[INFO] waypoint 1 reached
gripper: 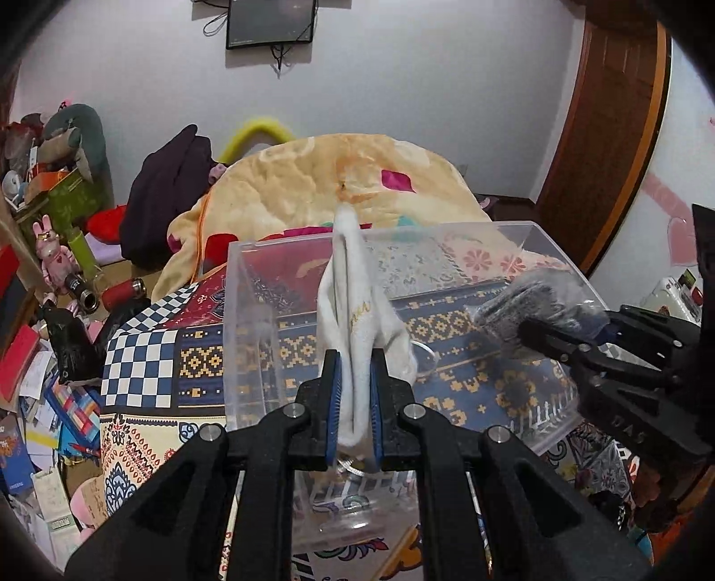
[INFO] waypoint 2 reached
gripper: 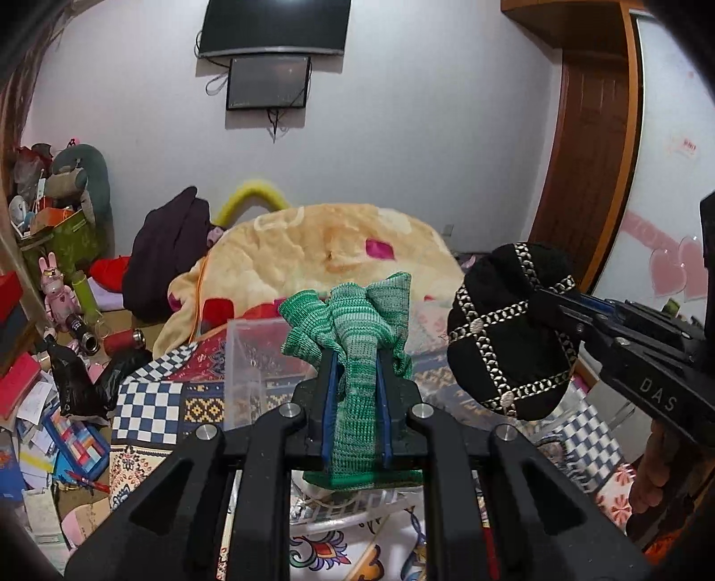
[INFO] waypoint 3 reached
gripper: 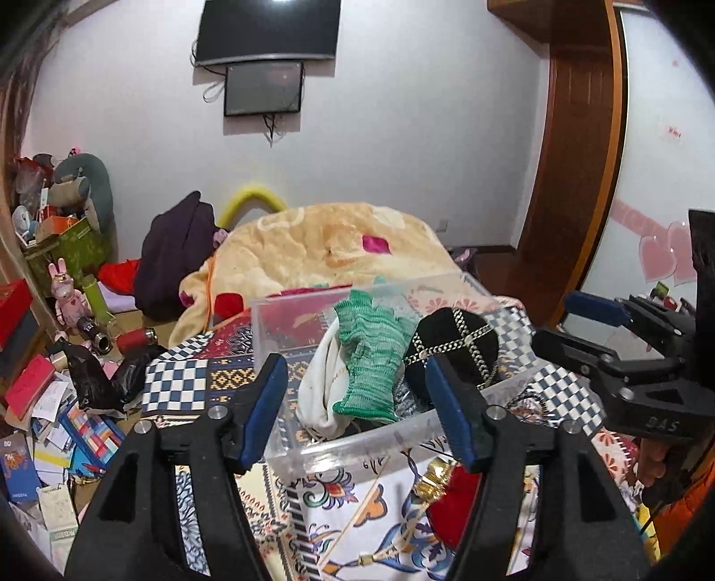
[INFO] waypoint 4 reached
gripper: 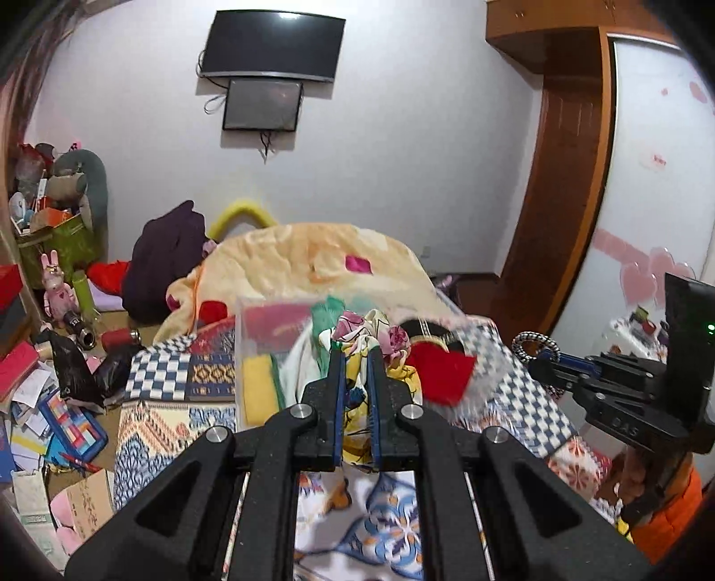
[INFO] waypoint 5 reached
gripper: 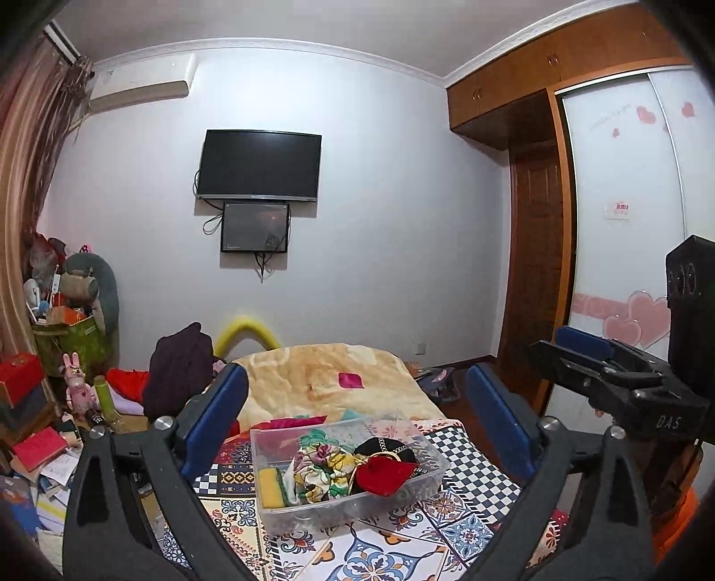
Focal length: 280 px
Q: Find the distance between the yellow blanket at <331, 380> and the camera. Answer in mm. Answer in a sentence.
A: The distance from the camera to the yellow blanket at <331, 380> is 895 mm.
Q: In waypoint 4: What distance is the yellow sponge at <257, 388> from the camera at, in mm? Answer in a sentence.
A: Looking through the camera, the yellow sponge at <257, 388> is about 189 mm away.
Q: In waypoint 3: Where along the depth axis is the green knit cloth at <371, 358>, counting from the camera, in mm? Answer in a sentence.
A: Measured from the camera, the green knit cloth at <371, 358> is 214 mm away.
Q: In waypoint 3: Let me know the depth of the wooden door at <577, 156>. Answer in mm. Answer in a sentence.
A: The wooden door at <577, 156> is at a depth of 1377 mm.
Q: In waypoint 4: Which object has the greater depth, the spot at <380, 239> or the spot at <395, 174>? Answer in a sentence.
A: When the spot at <380, 239> and the spot at <395, 174> are compared by camera distance, the farther is the spot at <395, 174>.
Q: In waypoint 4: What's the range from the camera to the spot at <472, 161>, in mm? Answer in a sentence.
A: The spot at <472, 161> lies at roughly 1758 mm from the camera.
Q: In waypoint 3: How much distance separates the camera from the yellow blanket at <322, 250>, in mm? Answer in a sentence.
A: The distance from the camera to the yellow blanket at <322, 250> comes out to 762 mm.
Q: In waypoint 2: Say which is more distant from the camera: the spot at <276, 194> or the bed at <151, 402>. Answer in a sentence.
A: Depth comparison of the spot at <276, 194> and the bed at <151, 402>: the farther is the spot at <276, 194>.
